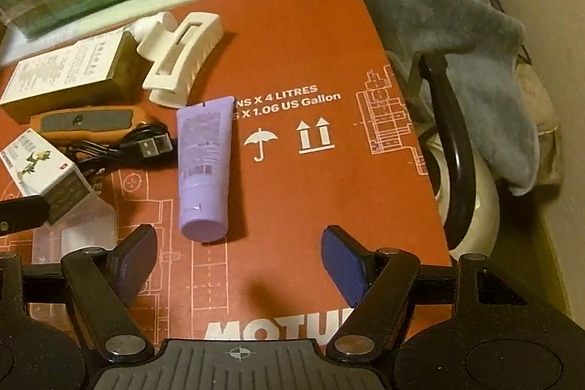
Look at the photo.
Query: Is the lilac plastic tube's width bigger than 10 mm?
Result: Yes
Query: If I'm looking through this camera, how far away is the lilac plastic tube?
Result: 270 mm
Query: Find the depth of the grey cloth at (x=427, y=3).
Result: 562 mm
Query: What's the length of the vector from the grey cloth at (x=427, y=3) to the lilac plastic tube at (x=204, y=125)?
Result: 490 mm
